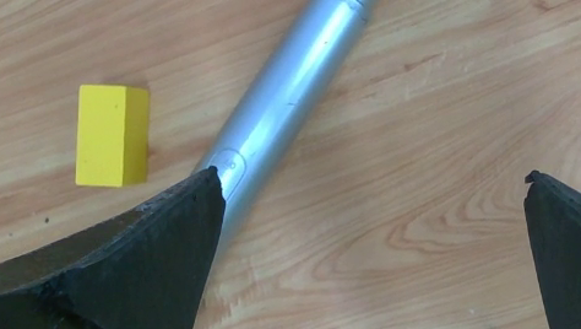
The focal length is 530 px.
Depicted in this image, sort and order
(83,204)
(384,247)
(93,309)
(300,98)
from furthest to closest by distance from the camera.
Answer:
(83,204), (384,247), (300,98), (93,309)

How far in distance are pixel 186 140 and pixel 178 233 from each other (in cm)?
18.0

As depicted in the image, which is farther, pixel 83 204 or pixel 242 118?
pixel 83 204

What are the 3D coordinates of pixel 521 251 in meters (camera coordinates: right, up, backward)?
(0.118, -0.045, -0.261)

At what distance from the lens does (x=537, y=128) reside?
10.05 inches

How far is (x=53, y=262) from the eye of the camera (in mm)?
92

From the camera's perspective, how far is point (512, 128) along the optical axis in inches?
10.16

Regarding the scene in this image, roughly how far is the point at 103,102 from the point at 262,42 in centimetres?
8.4

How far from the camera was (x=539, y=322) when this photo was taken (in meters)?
0.261

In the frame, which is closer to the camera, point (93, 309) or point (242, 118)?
point (93, 309)

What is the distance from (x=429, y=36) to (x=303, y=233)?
4.83 inches

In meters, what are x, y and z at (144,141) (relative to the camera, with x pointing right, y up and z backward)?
(-0.076, 0.013, -0.296)

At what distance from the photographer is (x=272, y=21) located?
0.283m

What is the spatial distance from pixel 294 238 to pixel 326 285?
29 mm

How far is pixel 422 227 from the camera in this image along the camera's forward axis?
0.890 feet

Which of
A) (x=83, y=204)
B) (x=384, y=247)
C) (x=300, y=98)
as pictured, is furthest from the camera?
(x=83, y=204)

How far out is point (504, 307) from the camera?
264 millimetres

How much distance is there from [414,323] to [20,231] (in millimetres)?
220

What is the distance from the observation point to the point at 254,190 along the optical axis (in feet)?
0.865

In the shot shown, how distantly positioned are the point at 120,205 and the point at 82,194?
0.88 inches

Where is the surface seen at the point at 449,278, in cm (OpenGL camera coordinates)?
(8.2, -5.9, -27.0)

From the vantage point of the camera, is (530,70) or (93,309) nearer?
(93,309)

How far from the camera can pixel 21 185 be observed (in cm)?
31.8
